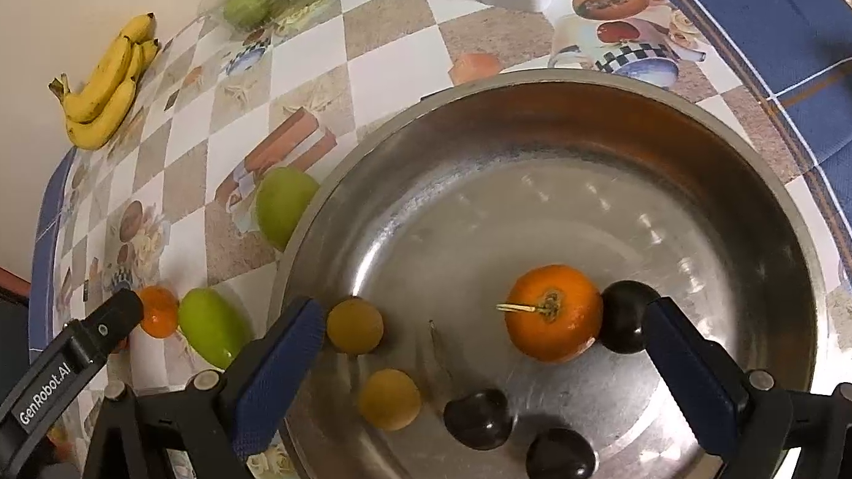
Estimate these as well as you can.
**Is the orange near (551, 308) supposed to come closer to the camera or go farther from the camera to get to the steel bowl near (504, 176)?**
farther

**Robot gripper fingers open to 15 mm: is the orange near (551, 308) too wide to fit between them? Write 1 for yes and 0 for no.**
1

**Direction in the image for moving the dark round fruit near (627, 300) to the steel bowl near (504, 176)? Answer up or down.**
up

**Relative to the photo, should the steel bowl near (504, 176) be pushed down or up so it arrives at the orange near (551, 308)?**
down

